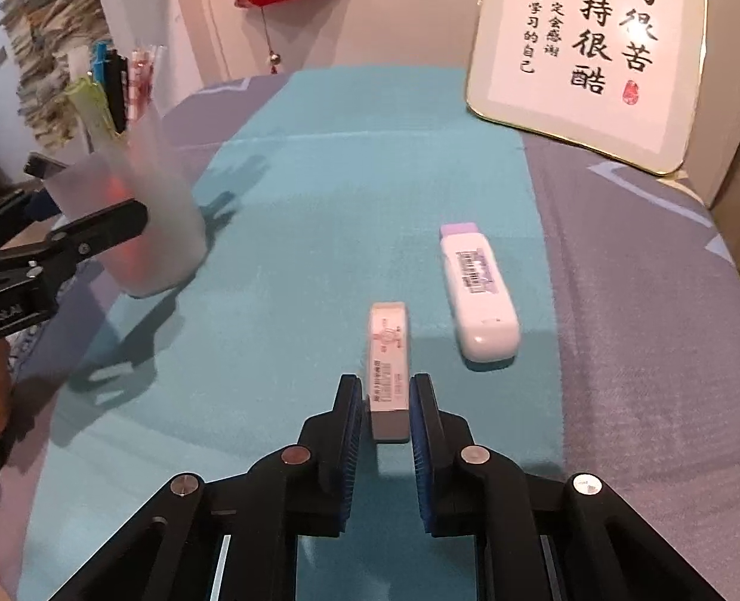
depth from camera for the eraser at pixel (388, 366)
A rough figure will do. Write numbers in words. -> Fourteen centimetres.
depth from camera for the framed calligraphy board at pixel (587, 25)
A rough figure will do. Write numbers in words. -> Nineteen centimetres.
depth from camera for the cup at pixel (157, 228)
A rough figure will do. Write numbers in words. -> Seventeen centimetres.
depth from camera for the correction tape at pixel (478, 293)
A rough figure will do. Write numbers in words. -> Fifteen centimetres.
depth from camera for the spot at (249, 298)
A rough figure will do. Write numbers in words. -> Eighteen centimetres.
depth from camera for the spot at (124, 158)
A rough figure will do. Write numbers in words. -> Thirteen centimetres.
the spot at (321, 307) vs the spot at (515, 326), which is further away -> The spot at (321, 307).
